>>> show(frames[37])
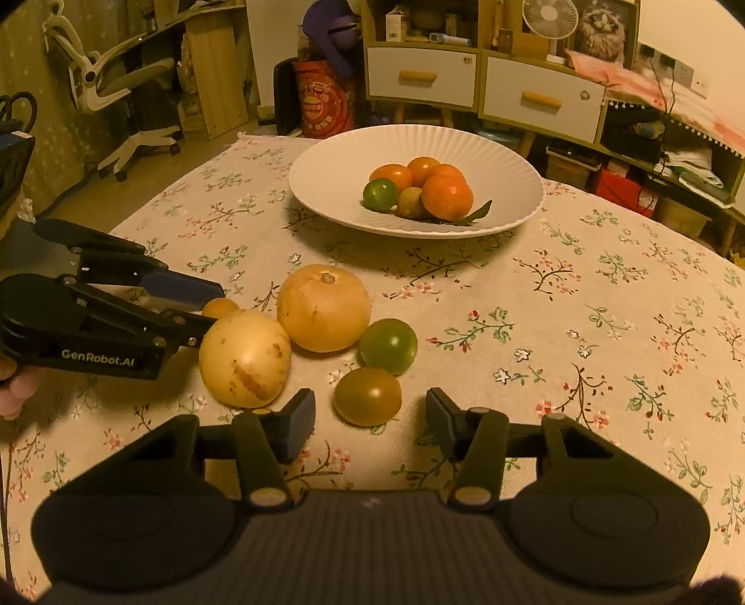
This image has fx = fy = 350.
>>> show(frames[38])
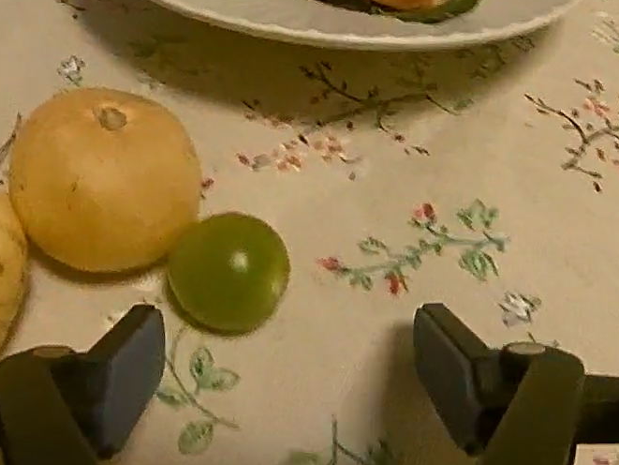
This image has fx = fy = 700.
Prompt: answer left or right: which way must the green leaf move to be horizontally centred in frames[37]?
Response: left

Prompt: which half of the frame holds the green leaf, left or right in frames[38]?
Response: left

